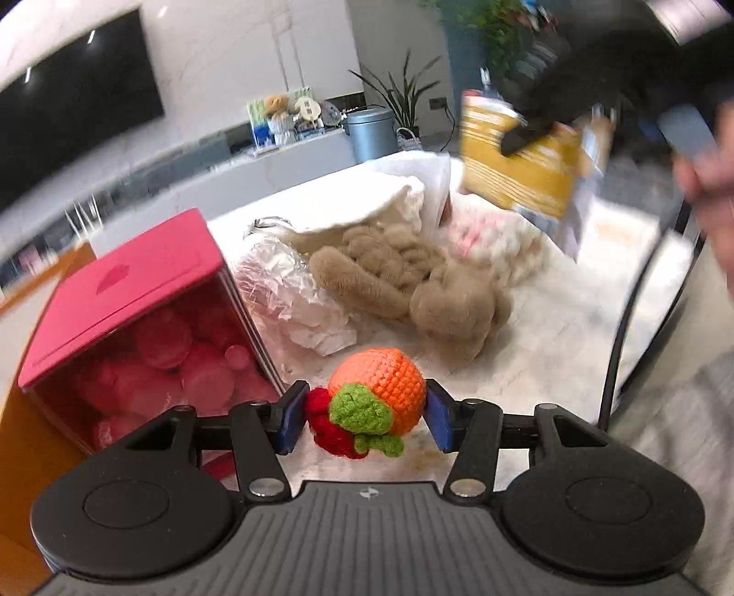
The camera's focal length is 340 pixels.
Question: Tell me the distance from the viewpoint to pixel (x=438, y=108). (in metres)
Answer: 2.124

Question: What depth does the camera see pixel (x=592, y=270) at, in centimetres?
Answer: 26.9

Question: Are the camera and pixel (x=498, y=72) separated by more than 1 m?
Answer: yes

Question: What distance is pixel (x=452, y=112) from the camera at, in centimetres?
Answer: 219.5

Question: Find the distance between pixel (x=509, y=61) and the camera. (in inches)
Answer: 76.3

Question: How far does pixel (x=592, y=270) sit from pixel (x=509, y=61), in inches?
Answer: 103.7

